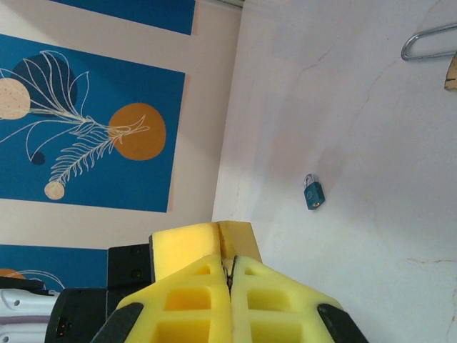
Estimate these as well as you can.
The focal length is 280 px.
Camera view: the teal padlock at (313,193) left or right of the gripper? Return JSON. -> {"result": "right"}
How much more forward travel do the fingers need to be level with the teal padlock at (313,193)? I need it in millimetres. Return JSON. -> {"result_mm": 210}
